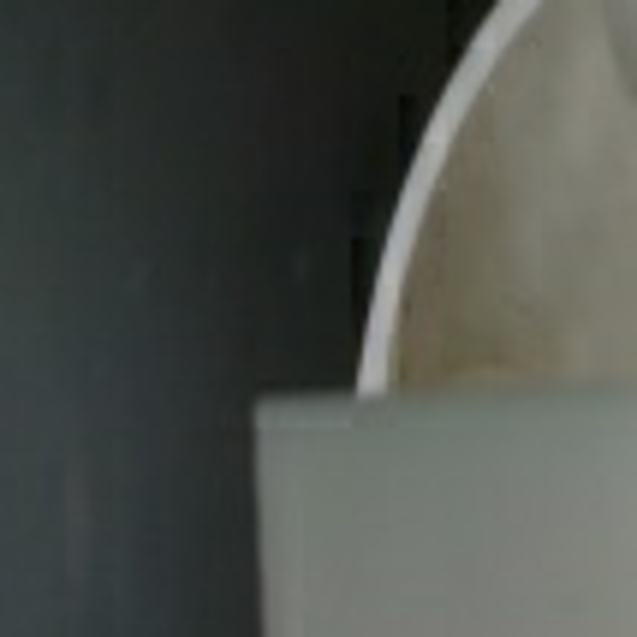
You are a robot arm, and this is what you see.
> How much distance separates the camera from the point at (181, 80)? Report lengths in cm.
15.8 centimeters
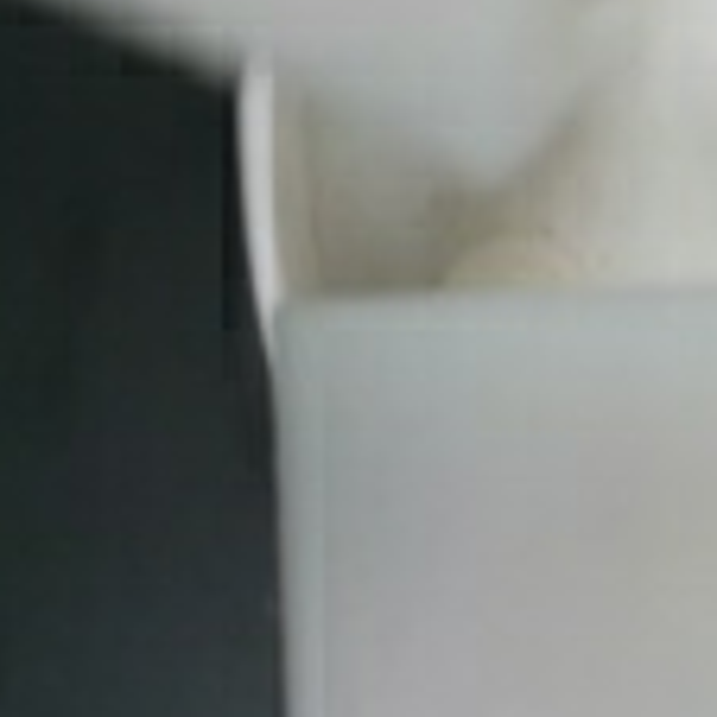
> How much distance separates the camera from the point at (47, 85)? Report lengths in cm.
16.1 centimeters
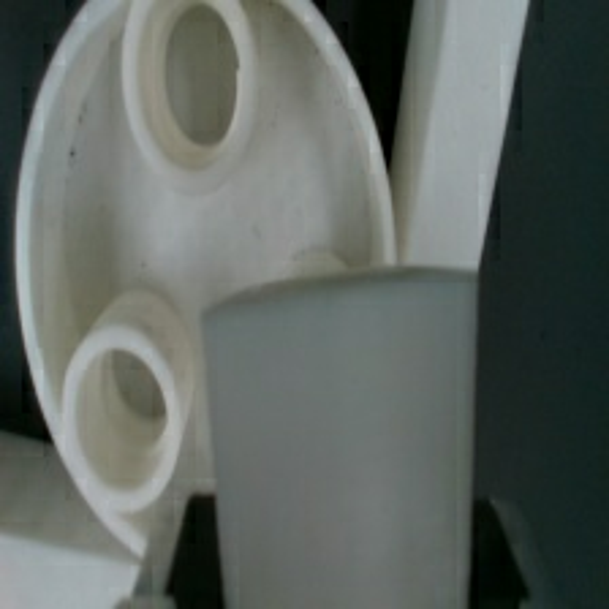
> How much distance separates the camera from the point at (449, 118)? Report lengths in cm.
11.4 centimeters
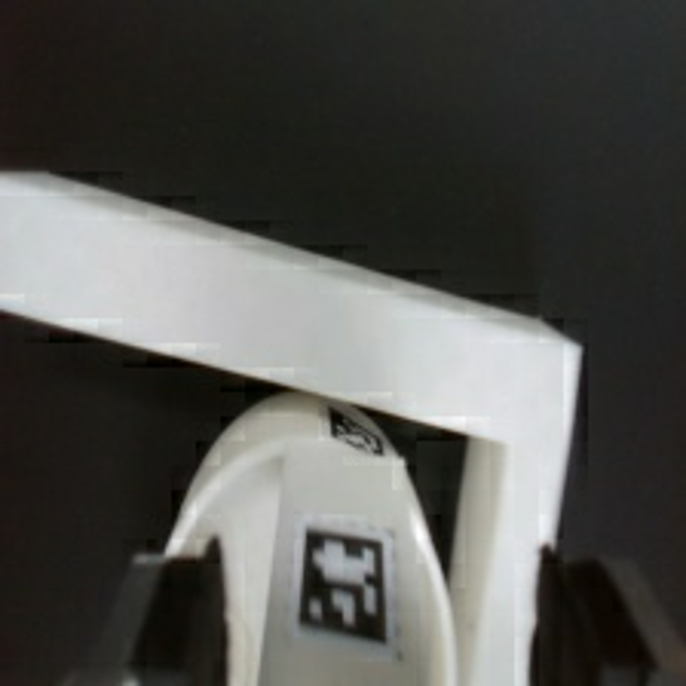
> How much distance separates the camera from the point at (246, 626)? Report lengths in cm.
16.9 centimeters
